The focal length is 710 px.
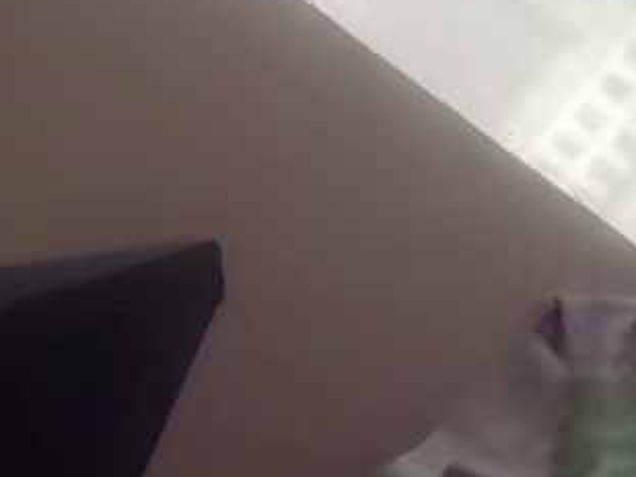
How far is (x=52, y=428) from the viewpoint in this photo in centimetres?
7.2

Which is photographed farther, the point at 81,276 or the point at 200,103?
the point at 200,103

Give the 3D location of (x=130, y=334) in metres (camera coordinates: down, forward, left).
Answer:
(0.013, 0.087, 0.024)

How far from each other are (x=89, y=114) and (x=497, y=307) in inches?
9.63

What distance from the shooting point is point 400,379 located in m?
0.329

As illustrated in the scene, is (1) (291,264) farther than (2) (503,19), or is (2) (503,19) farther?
(2) (503,19)

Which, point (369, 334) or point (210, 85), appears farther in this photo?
point (210, 85)

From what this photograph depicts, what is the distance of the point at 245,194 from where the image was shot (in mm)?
365

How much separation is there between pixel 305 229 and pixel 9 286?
11.88 inches

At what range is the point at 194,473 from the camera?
0.252 meters

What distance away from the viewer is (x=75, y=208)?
0.306m

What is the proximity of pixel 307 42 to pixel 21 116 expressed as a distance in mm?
241

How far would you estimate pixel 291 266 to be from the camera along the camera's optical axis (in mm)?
346

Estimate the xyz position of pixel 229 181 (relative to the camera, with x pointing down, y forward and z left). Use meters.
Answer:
(-0.028, 0.367, 0.046)

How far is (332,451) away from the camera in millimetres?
286

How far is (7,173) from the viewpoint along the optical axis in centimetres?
29.7

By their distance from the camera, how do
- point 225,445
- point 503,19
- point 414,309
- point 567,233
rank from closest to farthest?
point 225,445 < point 414,309 < point 567,233 < point 503,19

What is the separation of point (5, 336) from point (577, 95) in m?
0.627

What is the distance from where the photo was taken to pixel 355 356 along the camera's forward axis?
1.071 ft

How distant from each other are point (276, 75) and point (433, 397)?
23.5cm

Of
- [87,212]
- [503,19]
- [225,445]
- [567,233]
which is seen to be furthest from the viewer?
[503,19]

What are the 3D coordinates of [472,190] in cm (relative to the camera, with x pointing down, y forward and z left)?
(-3.2, 46.9, -10.4)

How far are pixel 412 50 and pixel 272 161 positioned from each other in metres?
0.324
